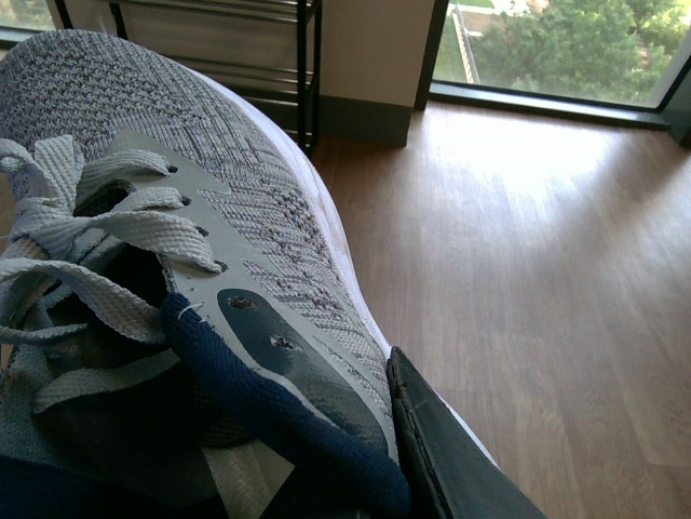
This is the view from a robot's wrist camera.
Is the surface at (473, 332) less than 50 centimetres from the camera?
No.

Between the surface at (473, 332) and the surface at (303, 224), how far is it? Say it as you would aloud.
Seventy-one centimetres.

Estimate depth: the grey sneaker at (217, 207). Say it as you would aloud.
Eleven centimetres.

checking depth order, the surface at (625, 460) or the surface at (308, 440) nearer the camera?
The surface at (308, 440).

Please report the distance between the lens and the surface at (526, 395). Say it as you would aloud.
Seventy-one centimetres.

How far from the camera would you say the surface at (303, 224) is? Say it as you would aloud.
Twelve centimetres.

